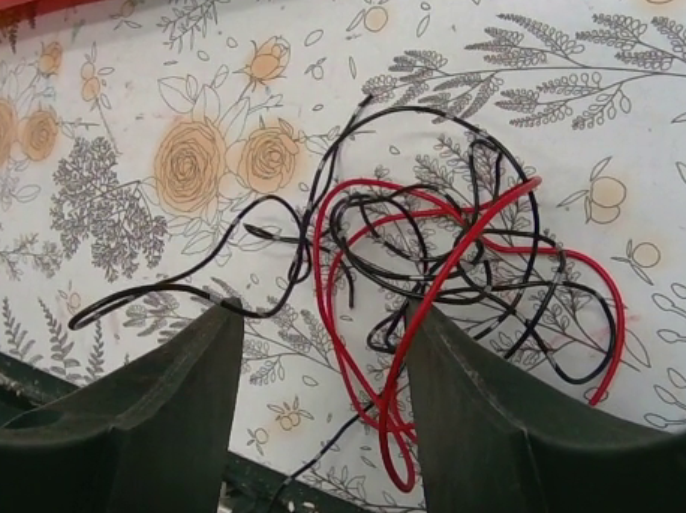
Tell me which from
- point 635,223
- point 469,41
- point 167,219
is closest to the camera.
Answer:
point 635,223

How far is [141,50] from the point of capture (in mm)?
262

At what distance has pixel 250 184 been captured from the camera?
9.01 inches

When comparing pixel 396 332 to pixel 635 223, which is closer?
pixel 635 223

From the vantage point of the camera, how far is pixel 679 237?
0.160 metres

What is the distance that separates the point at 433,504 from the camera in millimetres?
112

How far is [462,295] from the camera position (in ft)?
0.614

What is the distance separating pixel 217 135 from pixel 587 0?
14.2 cm

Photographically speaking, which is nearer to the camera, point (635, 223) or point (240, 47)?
point (635, 223)

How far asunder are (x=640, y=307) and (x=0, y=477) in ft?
0.527

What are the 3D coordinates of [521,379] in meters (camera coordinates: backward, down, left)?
(-0.093, 0.019, -0.028)

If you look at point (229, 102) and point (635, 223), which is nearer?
point (635, 223)

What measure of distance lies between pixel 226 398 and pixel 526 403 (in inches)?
2.60

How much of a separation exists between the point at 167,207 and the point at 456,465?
7.52 inches

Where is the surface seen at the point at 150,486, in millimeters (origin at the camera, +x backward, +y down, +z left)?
(-74, 29, 24)

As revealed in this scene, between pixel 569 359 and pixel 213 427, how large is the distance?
10.9cm

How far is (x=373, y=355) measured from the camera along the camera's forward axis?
0.201 m

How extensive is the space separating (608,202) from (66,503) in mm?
158

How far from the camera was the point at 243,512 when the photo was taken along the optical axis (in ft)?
0.754

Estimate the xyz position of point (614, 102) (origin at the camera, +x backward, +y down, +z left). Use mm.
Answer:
(-168, -44, -78)

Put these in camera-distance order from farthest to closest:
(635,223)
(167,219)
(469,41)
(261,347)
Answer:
(167,219) > (261,347) > (469,41) > (635,223)

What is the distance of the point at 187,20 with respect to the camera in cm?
24.9

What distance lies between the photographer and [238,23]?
9.26 inches
